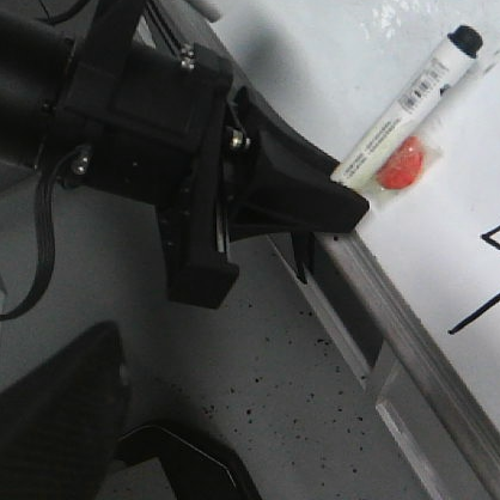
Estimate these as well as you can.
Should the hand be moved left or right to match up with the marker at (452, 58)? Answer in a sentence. The marker at (452, 58) lies to the gripper's right.
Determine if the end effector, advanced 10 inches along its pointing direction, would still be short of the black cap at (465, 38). No
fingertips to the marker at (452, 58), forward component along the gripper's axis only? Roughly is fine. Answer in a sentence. The approach depth from the fingertips to the marker at (452, 58) is about 6 inches.
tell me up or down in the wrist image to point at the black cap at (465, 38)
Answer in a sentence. In the camera picture, the vertical way to aim at the black cap at (465, 38) is up.
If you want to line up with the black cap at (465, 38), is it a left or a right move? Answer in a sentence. Aligning the TCP with the black cap at (465, 38) requires a shift to the right.
